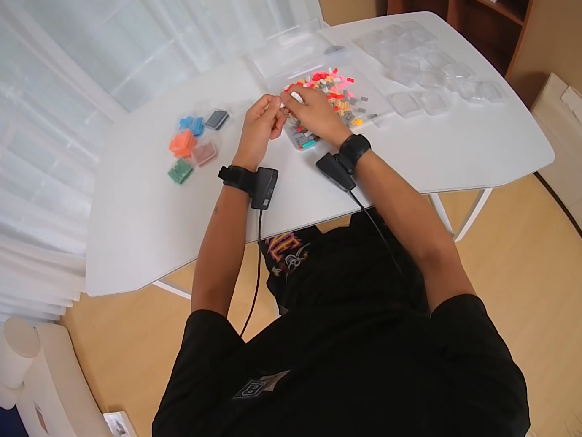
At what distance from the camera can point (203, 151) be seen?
1.703 feet

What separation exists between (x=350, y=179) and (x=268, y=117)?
172 mm

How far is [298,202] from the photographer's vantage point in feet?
1.45

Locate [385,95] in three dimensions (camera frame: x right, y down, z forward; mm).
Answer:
(196, -247, 459)

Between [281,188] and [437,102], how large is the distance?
0.37m

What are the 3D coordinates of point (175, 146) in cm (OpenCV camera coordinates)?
(-25.6, -15.8, 51.9)

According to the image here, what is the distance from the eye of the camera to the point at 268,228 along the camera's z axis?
442 mm

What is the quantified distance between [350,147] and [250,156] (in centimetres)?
16.4

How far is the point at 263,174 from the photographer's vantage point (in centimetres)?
41.5

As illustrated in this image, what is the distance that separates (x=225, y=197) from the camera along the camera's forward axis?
1.347ft

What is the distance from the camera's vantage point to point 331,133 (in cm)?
38.6

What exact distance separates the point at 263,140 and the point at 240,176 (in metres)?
0.07

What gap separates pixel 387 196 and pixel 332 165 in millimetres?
100

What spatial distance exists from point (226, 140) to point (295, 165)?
0.17 metres

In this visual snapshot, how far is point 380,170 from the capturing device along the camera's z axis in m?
0.36

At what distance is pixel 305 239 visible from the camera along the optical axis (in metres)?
0.61

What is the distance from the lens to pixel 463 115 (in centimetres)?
41.2

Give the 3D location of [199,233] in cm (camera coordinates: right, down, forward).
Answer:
(-18.2, 3.0, 49.1)
